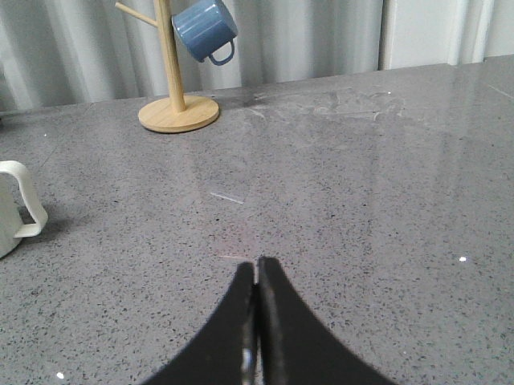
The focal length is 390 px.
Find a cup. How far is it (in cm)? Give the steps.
Position in the image: (204, 27)
Endpoints: (186, 47), (233, 20)
Span in the image = sqrt((233 - 186)**2 + (47 - 20)**2) = 54 px
True span ~ 7.9 cm
Distance from the camera = focal length * true span / span in the image = 390 * 7.9 / 54 = 57.1 cm
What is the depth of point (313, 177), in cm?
45.0
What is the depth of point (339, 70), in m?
0.776
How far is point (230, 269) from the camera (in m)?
0.335
